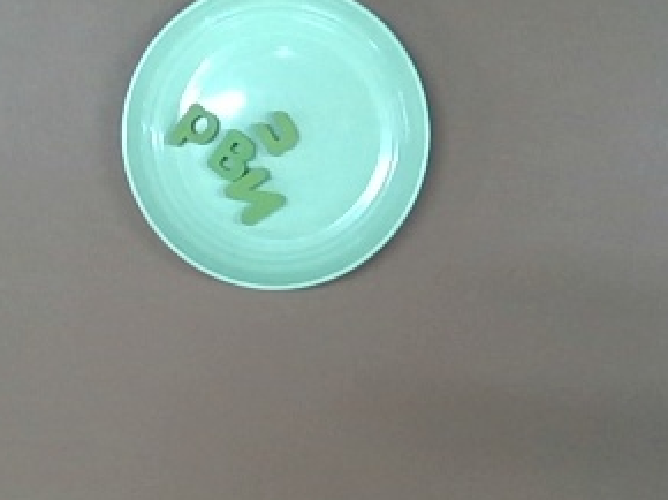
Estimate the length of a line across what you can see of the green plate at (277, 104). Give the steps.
Actual span ≈ 20.0 cm
Opposite edges: (123, 134), (429, 134)
Apparent span = 429 − 123 = 306 px
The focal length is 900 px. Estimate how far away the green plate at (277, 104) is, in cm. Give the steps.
Depth = focal length × actual span ÷ apparent span = 900 × 20.0 ÷ 306 = 58.8 cm
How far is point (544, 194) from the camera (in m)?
0.60
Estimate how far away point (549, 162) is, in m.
0.60
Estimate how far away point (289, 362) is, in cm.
62.2
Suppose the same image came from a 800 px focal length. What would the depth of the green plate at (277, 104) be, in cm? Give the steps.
Depth = focal length × actual span ÷ apparent span = 800 × 20.0 ÷ 306 = 52.3 cm
